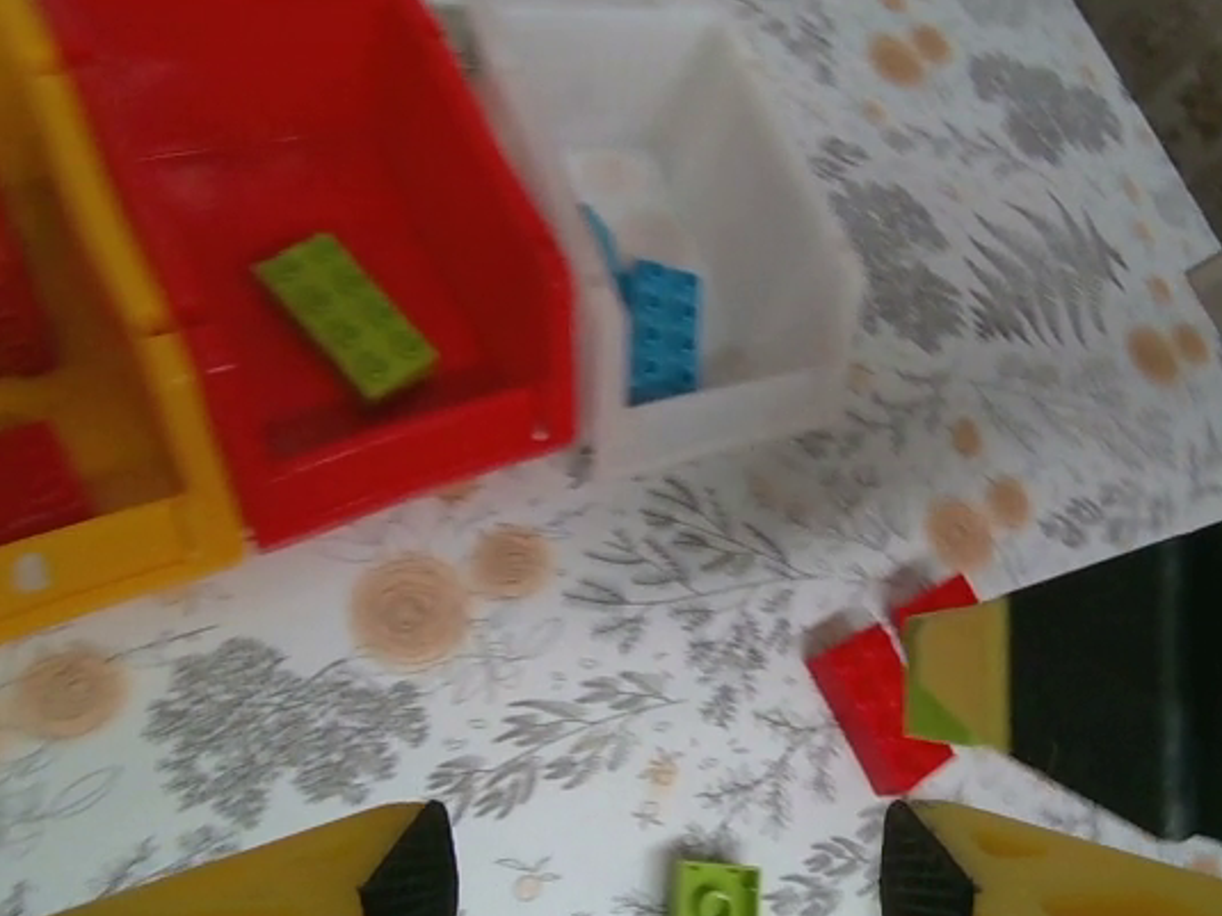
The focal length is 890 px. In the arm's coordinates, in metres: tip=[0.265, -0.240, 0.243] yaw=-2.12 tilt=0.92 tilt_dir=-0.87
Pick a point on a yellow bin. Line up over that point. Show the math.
Yellow bin: at (51, 574)
Going straight down, the gripper lands at: (395, 879)
Gap right in the image ≈ -0.108 m
Gap up in the image ≈ 0.078 m
Image right, in the arm's axes = (cos(yaw), sin(yaw)) = (cos(-2.12), sin(-2.12)) = (-0.522, -0.853)
Image up, in the arm's axes = (-sin(yaw), cos(yaw)) = (0.853, -0.522)
Move = gap right × image right + gap up × image up = -0.108 × (-0.522, -0.853) + 0.078 × (0.853, -0.522) = (0.123, 0.051) m
Goal = tip + move = (0.265, -0.240) + (0.123, 0.051) = (0.388, -0.189) m
Distance to move = √(0.123² + 0.051²) = 0.133 m
Already lined up (within 0.02 m)? 0.133 ≥ 0.02, so no
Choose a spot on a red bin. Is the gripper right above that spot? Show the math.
Red bin: at (405, 476)
Going straight down, the gripper lands at: (395, 879)
Gap right in the image ≈ -0.013 m
Gap up in the image ≈ 0.125 m
Image right, in the arm's axes = (cos(yaw), sin(yaw)) = (cos(-2.12), sin(-2.12)) = (-0.522, -0.853)
Image up, in the arm's axes = (-sin(yaw), cos(yaw)) = (0.853, -0.522)
Move = gap right × image right + gap up × image up = -0.013 × (-0.522, -0.853) + 0.125 × (0.853, -0.522) = (0.113, -0.054) m
Goal = tip + move = (0.265, -0.240) + (0.113, -0.054) = (0.378, -0.294) m
Distance to move = √(0.113² + (-0.054)²) = 0.125 m
Lined up (within 0.02 m)? 0.125 ≥ 0.02, so no
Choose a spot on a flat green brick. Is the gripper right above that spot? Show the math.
Flat green brick: at (348, 316)
Going straight down, the gripper lands at: (395, 879)
Gap right in the image ≈ -0.040 m
Gap up in the image ≈ 0.190 m
Image right, in the arm's axes = (cos(yaw), sin(yaw)) = (cos(-2.12), sin(-2.12)) = (-0.522, -0.853)
Image up, in the arm's axes = (-sin(yaw), cos(yaw)) = (0.853, -0.522)
Move = gap right × image right + gap up × image up = -0.040 × (-0.522, -0.853) + 0.190 × (0.853, -0.522) = (0.183, -0.065) m
Goal = tip + move = (0.265, -0.240) + (0.183, -0.065) = (0.448, -0.305) m
Distance to move = √(0.183² + (-0.065)²) = 0.194 m
Lined up (within 0.02 m)? 0.194 ≥ 0.02, so no
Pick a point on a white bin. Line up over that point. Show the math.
White bin: at (713, 414)
Going straight down, the gripper lands at: (395, 879)
Gap right in the image ≈ 0.099 m
Gap up in the image ≈ 0.168 m
Image right, in the arm's axes = (cos(yaw), sin(yaw)) = (cos(-2.12), sin(-2.12)) = (-0.522, -0.853)
Image up, in the arm's axes = (-sin(yaw), cos(yaw)) = (0.853, -0.522)
Move = gap right × image right + gap up × image up = 0.099 × (-0.522, -0.853) + 0.168 × (0.853, -0.522) = (0.092, -0.172) m
Goal = tip + move = (0.265, -0.240) + (0.092, -0.172) = (0.357, -0.412) m
Distance to move = √(0.092² + (-0.172)²) = 0.195 m
Already lined up (within 0.02 m)? 0.195 ≥ 0.02, so no
